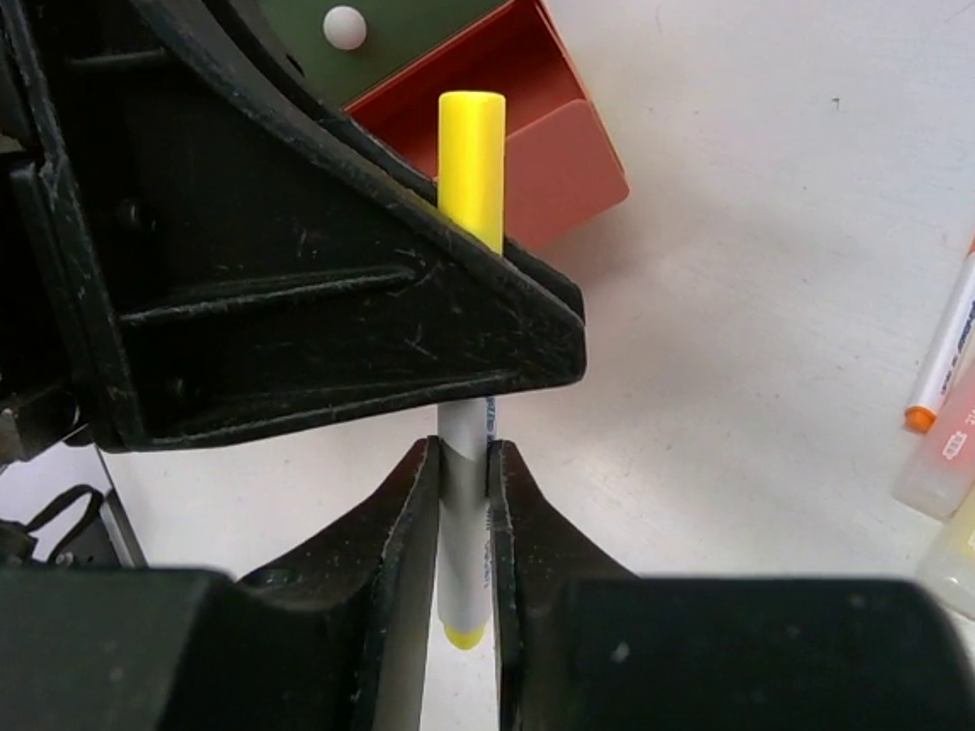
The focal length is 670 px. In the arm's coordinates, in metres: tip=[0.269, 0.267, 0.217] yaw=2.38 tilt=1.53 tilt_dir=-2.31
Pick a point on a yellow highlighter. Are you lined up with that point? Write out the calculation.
Yellow highlighter: pixel (470, 114)
Going straight down, the gripper lands at: (467, 458)
Offset right in the picture ≈ 0.032 m
Offset up in the picture ≈ 0.033 m
Picture right, in the arm's axes = (cos(yaw), sin(yaw)) = (cos(2.38), sin(2.38)) = (-0.724, 0.690)
Picture up, in the arm's axes = (-sin(yaw), cos(yaw)) = (-0.690, -0.724)
Move = offset right × picture right + offset up × picture up = 0.032 × (-0.724, 0.690) + 0.033 × (-0.690, -0.724) = (-0.046, -0.002) m
Target = tip + move = (0.269, 0.267) + (-0.046, -0.002) = (0.223, 0.265) m
Length of the move = √((-0.046)² + (-0.002)²) = 0.046 m
Lined up (within 0.02 m)? 0.046 ≥ 0.02, so no
